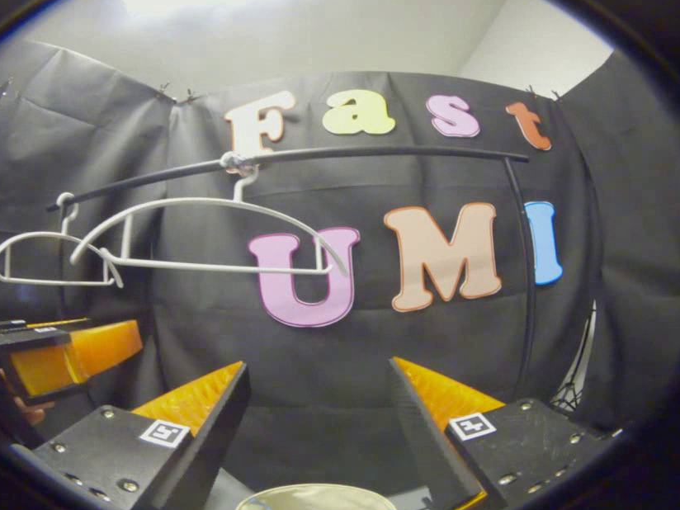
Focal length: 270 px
For this image, determine the depth of the surface at (152, 375). Measure in millimetres. Format: JSON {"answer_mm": 553}
Judge whether the surface at (233, 139) lies more than 300 mm away from the camera. Format: JSON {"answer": true}
What's the length of the vector from the surface at (233, 139) to the upright post at pixel (530, 282), in millimetres? Format: JSON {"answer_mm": 950}
From the camera, how far is the upright post at pixel (530, 282), in millimetres? Format: JSON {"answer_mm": 372}
Estimate the true distance between the black rail at pixel (312, 154) and the surface at (180, 135). Measure in millimetres. Format: JSON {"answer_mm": 785}
dist the surface at (511, 344) to the surface at (229, 69), in millimetres? Format: JSON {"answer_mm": 1776}
which of the surface at (172, 224) and the black rail at pixel (312, 154) does the camera see from farther away
Format: JSON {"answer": "surface at (172, 224)"}
Find the distance between the surface at (180, 135) and the camera. Measure in millimetres. Format: JSON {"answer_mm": 776}
